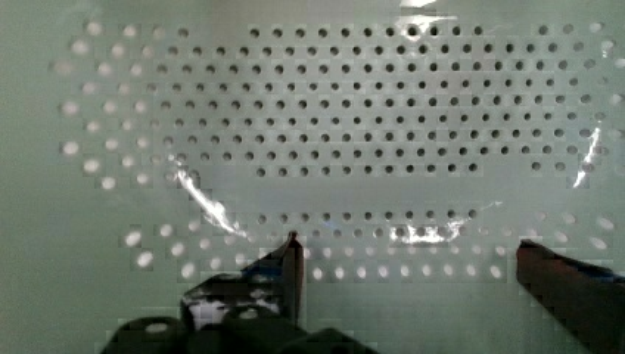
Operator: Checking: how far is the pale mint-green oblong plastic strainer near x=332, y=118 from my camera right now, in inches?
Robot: Roughly 7.2 in.
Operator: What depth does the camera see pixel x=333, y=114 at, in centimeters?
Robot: 18.3 cm, roughly.
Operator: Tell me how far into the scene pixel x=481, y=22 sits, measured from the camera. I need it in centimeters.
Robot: Looks like 18.1 cm.
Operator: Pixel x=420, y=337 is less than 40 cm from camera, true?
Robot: yes
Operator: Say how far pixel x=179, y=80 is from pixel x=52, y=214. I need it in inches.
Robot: Close to 3.0 in.
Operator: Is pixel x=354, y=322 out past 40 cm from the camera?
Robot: no
